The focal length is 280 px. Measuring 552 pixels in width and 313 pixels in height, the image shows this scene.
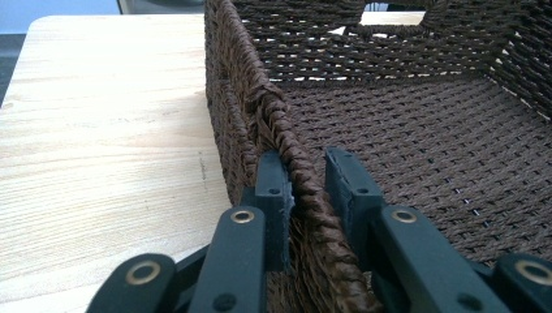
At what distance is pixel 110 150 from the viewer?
0.747ft

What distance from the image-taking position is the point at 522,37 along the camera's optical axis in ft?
1.06

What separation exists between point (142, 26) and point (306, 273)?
39.3cm

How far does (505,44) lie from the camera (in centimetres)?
33.7

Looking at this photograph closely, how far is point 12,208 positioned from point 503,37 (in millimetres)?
500

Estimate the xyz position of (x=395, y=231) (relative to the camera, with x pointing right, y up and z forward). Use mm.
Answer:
(28, -17, 65)

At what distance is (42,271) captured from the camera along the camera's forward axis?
0.16 m

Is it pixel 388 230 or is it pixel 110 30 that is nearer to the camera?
pixel 388 230

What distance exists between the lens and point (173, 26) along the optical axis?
0.38m

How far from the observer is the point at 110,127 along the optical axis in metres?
0.24

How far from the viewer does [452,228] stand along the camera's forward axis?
0.20m

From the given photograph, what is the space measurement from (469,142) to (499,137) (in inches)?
1.51

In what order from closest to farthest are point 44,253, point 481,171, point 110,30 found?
point 44,253 < point 481,171 < point 110,30

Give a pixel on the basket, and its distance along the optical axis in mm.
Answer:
[402,131], 267 mm

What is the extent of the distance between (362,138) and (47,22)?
0.39m

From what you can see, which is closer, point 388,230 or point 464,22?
point 388,230

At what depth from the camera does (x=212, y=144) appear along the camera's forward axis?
247 mm

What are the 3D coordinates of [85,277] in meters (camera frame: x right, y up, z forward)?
(-0.113, -0.071, 0.165)
